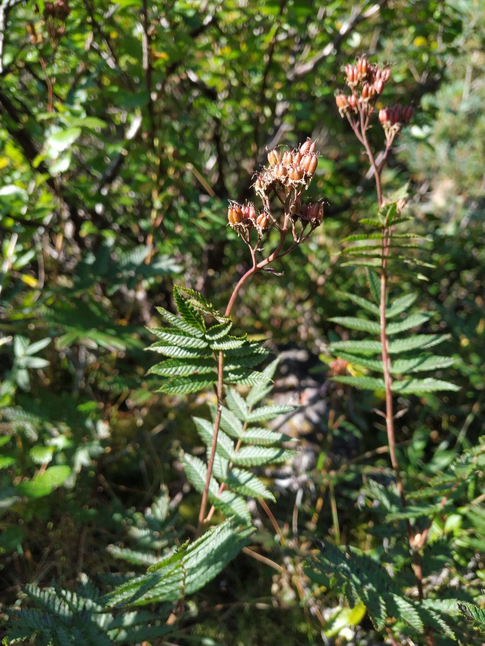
the brown seed capsule cluster at 366,84 depth (from camera): 0.433 m
the panicle of seed pods at 282,189 camera range: 0.363 m
less depth (pixel 56,536 vs the slender reddish branch at 222,367): the slender reddish branch at 222,367
pixel 59,503 range from camera: 0.525 m
